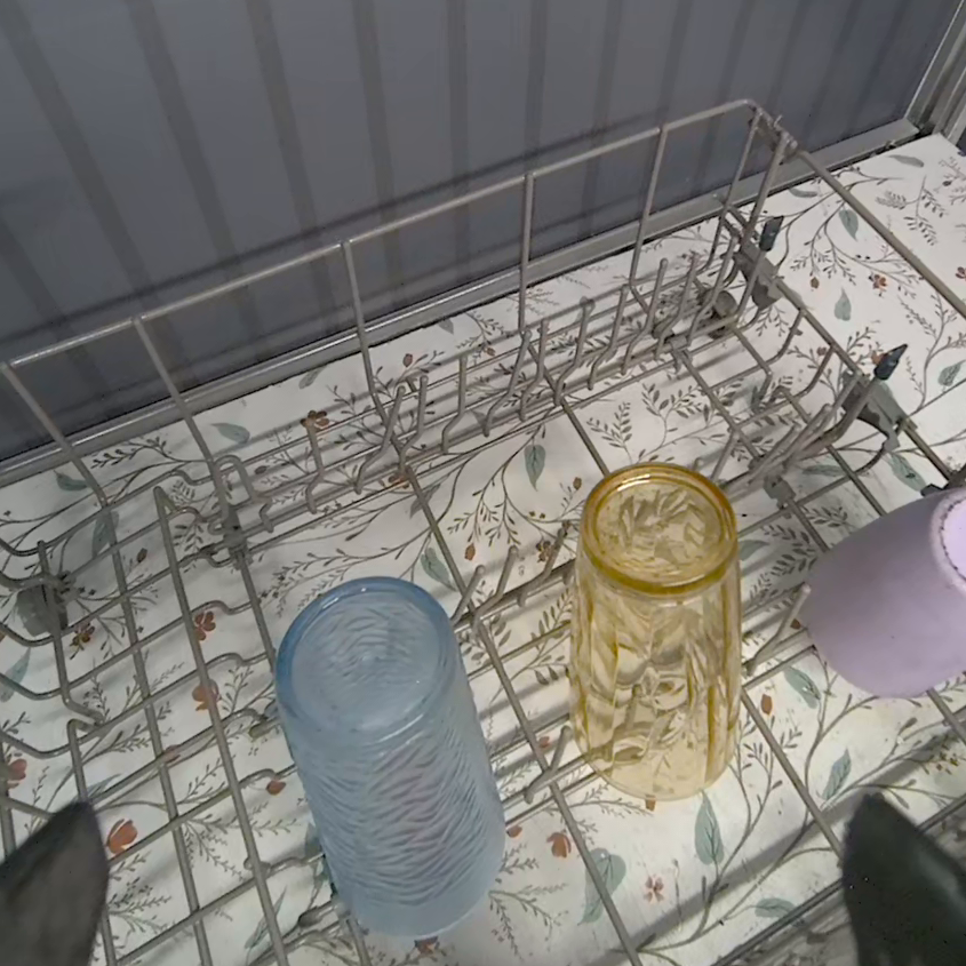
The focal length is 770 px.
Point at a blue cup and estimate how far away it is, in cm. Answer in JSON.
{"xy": [369, 673], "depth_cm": 26.9}
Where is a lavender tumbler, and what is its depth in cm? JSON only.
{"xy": [933, 588], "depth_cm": 32.3}
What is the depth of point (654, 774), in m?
0.349
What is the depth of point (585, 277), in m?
0.612
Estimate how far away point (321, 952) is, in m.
0.370
